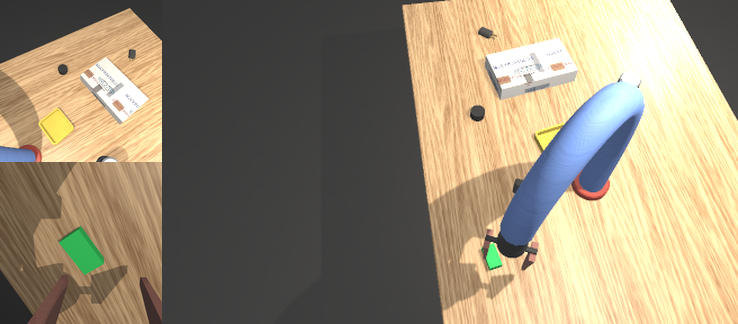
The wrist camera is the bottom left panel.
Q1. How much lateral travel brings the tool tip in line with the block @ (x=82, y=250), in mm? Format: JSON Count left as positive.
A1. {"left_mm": 27}

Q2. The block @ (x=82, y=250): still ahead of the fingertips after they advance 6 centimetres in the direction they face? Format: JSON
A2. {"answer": false}

